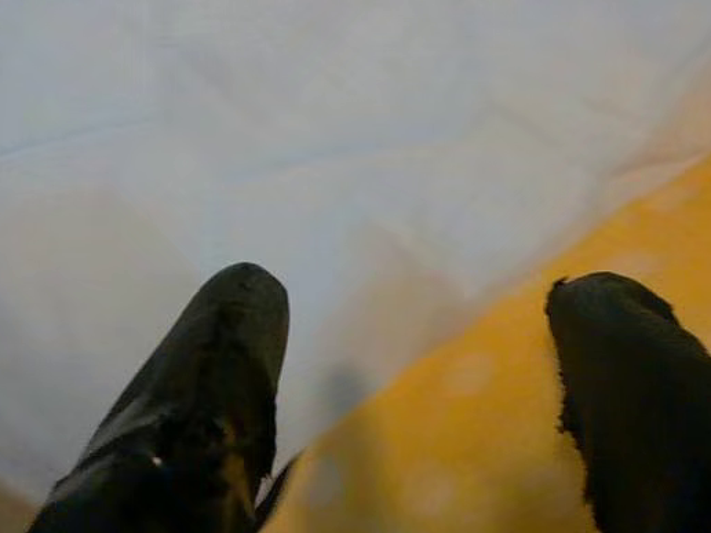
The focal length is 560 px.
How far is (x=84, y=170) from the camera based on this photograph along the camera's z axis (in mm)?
172

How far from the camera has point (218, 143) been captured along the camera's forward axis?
0.555 feet

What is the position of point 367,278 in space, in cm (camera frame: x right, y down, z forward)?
(0.3, 0.3, 14.9)

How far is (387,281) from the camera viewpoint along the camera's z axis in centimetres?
14.9

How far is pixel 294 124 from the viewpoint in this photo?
168mm

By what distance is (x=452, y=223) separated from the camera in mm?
151

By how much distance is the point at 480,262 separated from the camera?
14.7cm

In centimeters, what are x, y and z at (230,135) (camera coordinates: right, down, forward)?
(-3.8, -4.0, 17.0)

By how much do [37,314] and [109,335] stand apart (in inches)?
1.00

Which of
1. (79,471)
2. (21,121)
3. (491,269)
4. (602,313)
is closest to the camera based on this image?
(79,471)

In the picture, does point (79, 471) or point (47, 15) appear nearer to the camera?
point (79, 471)

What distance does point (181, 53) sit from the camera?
0.603 ft

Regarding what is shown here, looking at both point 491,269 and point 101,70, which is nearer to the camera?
point 491,269

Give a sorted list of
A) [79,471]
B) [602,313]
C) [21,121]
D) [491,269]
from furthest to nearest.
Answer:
[21,121] > [491,269] > [602,313] > [79,471]

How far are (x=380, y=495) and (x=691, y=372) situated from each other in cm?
8.9

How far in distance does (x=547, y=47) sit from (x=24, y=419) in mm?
190

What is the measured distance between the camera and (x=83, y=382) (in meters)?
0.16

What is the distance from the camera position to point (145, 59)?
0.606 feet

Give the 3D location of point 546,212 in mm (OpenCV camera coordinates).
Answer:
(51, -14, 148)

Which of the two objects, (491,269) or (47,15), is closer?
(491,269)

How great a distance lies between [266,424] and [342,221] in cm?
8.4

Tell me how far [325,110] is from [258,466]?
0.389ft

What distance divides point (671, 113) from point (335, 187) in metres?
0.10
